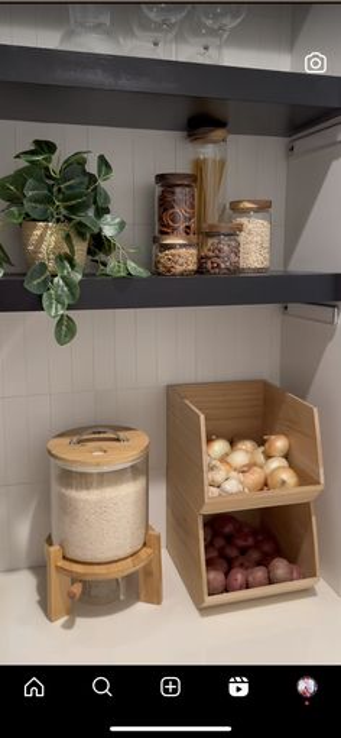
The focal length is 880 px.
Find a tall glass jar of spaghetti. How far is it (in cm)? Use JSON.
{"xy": [210, 172], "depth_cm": 177.6}
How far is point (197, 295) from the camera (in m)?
1.60
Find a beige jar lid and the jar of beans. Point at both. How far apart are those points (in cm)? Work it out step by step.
Beige jar lid: pixel (98, 446), depth ≈ 168.2 cm
Jar of beans: pixel (253, 233), depth ≈ 170.8 cm
Gap in the image plane ≈ 50.9 cm
Depth gap = 170.8 - 168.2 = 2.6 cm
Distance = sqrt(gap in the image plane^2 + depth gap^2) = sqrt(50.9^2 + 2.6^2) = 51.0 cm
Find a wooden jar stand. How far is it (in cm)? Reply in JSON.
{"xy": [81, 572], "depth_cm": 163.0}
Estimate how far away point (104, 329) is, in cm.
184.6
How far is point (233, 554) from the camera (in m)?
1.81
